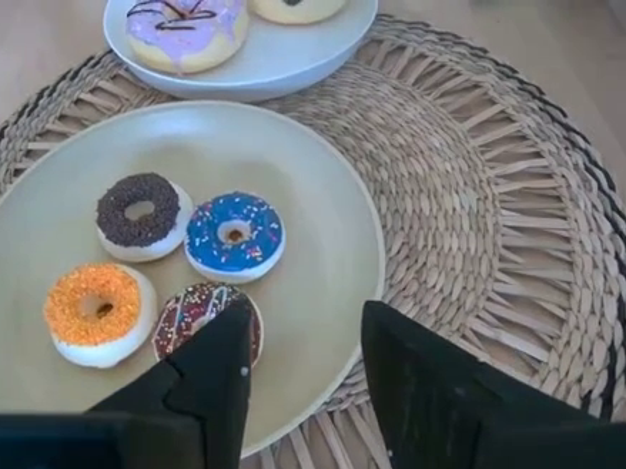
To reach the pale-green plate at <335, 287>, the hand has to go right.
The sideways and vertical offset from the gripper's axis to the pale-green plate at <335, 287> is 2.3 centimeters right and 3.6 centimeters down.
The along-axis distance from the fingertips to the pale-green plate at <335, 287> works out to 10.5 centimeters.
